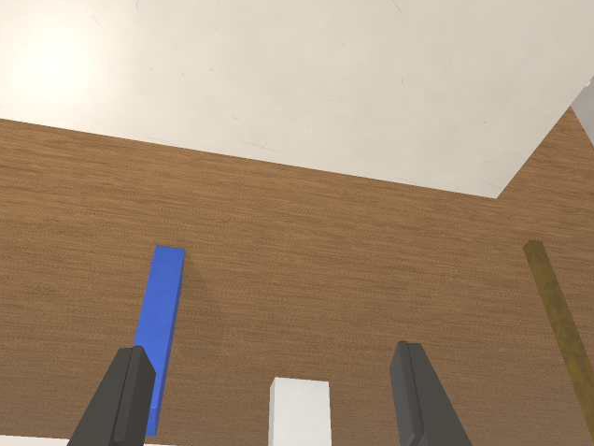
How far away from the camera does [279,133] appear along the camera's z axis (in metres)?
0.466

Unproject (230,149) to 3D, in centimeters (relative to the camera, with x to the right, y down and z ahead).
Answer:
(-6.5, -7.2, 48.1)

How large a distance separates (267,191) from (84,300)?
114.9 centimetres

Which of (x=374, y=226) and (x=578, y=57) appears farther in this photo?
(x=374, y=226)

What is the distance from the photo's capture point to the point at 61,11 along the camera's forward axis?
374 mm

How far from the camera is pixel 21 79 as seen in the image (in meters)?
0.420

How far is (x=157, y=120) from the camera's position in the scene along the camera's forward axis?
0.454 meters

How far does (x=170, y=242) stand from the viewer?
6.412ft

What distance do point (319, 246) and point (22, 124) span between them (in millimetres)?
1109

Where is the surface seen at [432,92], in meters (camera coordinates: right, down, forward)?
(0.118, -0.114, 0.431)

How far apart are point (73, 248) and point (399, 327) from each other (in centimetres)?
156.8

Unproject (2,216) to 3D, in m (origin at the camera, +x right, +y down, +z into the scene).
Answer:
(-1.090, -0.024, 1.829)

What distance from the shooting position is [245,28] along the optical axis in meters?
0.385

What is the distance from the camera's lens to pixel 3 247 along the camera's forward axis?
1.975 metres

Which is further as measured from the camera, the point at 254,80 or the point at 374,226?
the point at 374,226

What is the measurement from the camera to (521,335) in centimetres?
257.2

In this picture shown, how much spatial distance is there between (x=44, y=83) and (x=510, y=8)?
38.3 cm

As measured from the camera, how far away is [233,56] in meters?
0.404

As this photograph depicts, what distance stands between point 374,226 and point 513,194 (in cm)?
49.9

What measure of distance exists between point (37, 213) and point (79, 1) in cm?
165.6

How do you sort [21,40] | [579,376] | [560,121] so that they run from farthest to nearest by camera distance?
1. [579,376]
2. [560,121]
3. [21,40]

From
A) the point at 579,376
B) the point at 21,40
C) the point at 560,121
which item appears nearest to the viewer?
the point at 21,40
